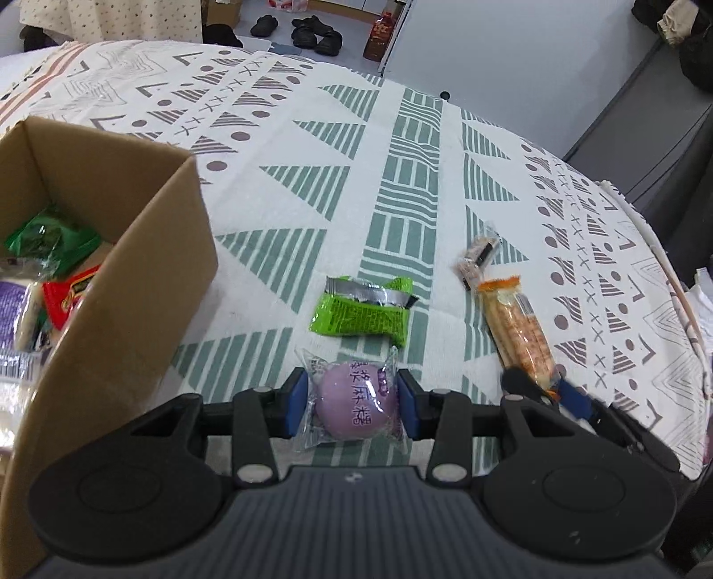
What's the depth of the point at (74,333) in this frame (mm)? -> 69
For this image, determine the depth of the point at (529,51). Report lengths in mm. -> 886
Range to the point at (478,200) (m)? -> 0.299
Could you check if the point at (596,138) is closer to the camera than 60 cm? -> No
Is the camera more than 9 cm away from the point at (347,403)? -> Yes
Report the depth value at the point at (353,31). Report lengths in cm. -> 156.8
